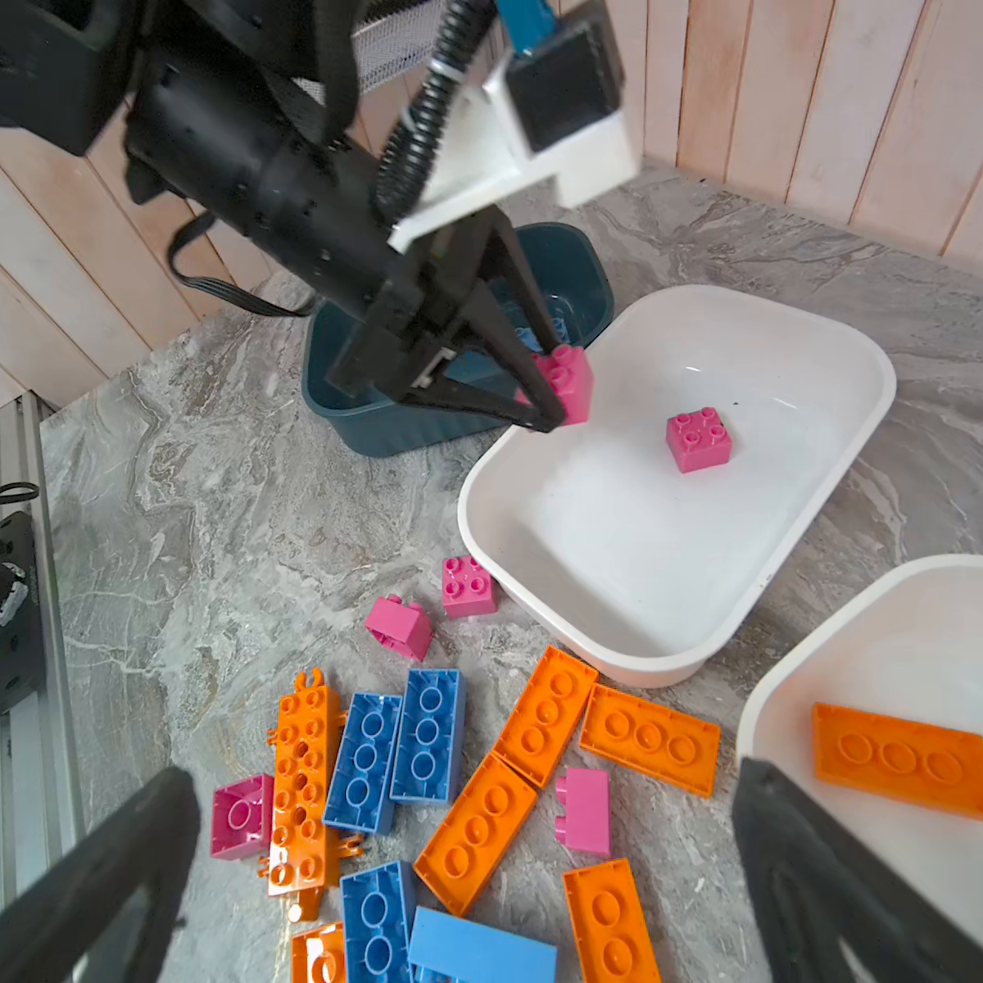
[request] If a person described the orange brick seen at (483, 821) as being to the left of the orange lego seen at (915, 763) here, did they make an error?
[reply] no
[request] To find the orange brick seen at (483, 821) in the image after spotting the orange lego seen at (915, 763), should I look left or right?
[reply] left
